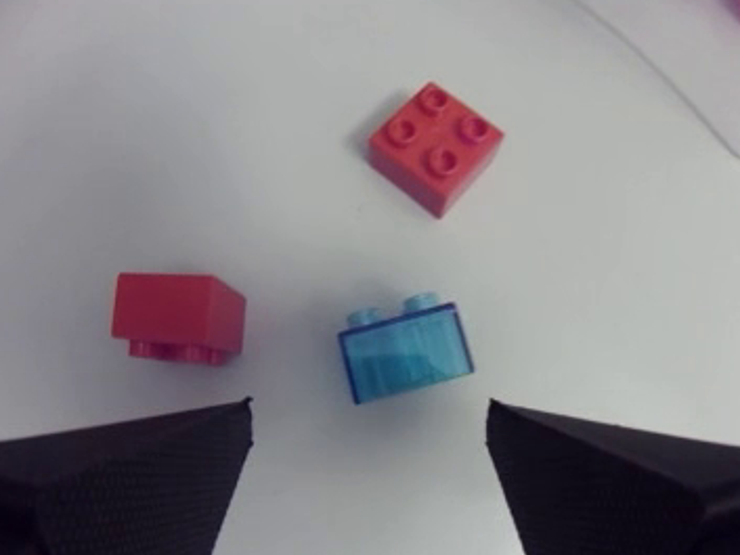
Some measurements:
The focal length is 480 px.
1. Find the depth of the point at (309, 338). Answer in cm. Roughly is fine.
That's 15 centimeters.
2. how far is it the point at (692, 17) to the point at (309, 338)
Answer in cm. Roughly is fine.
It's about 25 centimeters.
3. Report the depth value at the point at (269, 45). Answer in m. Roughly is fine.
Approximately 0.18 meters.
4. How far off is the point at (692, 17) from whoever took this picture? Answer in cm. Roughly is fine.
Roughly 18 centimeters from the viewpoint.
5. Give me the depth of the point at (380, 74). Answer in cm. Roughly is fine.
Roughly 17 centimeters from the viewpoint.
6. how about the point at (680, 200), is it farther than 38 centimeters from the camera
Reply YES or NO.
NO
